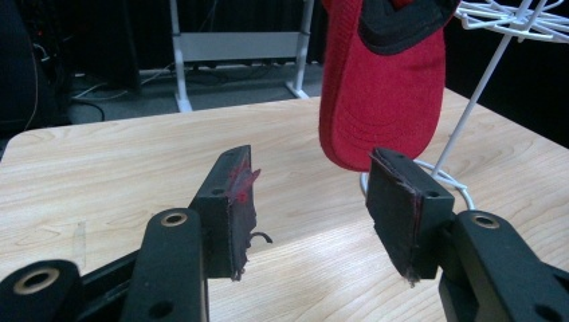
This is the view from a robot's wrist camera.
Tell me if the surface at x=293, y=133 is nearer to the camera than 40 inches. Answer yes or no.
Yes.

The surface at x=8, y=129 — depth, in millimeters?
1190 millimeters or so.

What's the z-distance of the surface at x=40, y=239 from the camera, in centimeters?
The depth is 25.4 centimeters.

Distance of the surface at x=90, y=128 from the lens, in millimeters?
About 392 millimeters from the camera.

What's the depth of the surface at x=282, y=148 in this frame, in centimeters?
I'd estimate 40.7 centimeters.

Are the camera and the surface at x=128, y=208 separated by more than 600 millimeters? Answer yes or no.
No.

